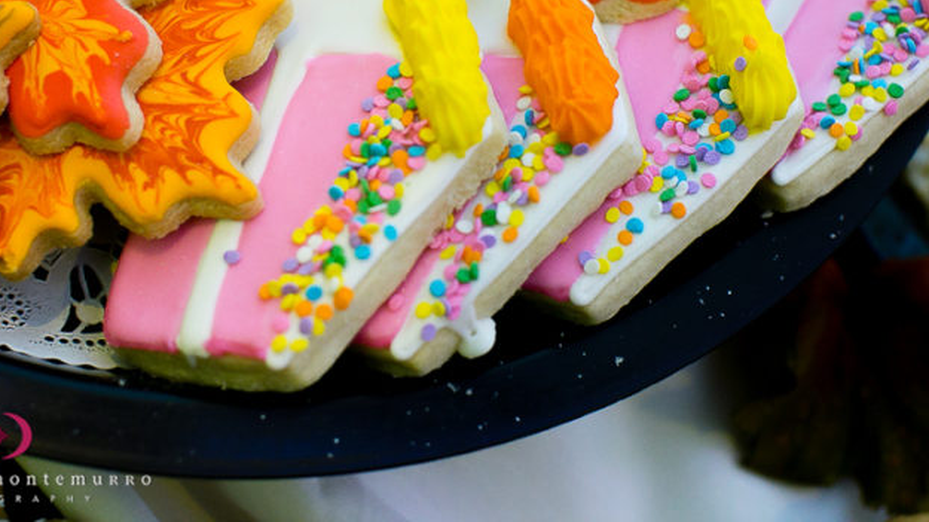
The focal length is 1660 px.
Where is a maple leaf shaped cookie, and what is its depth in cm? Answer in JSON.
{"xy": [170, 140], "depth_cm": 29.8}
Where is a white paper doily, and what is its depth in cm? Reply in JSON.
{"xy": [15, 307], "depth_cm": 30.8}
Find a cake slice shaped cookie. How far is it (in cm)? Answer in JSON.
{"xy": [320, 191], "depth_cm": 30.0}
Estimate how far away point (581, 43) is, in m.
0.30
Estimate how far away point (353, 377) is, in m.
0.30
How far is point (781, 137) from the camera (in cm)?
31.1
